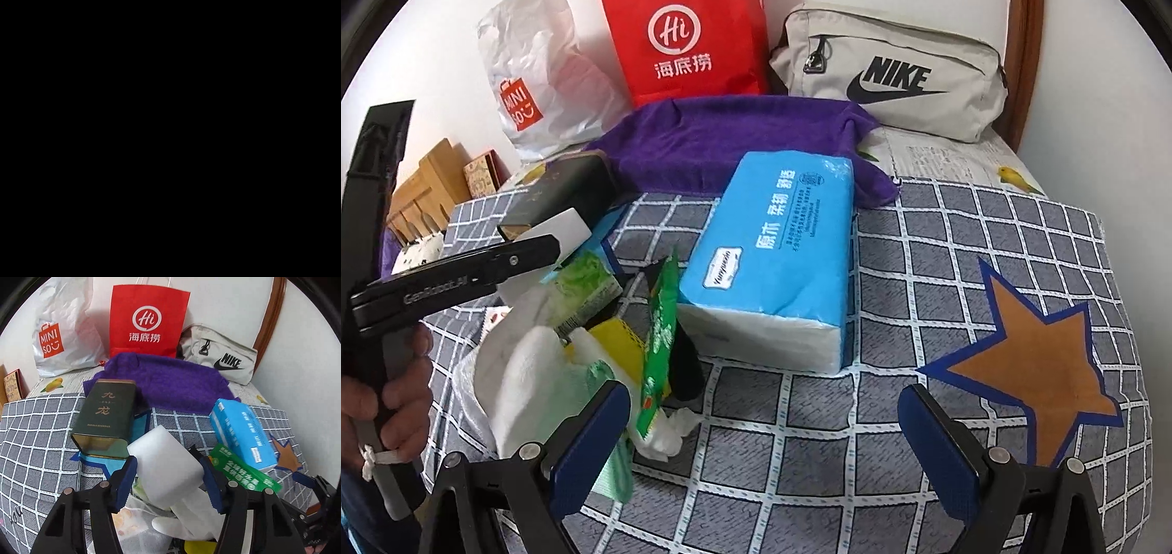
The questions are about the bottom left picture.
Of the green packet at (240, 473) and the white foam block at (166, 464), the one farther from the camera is the green packet.
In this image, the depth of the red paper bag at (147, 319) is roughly 28.9 cm.
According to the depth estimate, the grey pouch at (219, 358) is 39.0 cm from the camera.
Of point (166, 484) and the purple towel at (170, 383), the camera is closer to point (166, 484).
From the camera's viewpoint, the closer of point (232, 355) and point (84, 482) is point (84, 482).
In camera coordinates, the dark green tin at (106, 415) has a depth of 15.4 cm.
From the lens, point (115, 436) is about 14.1 cm away.
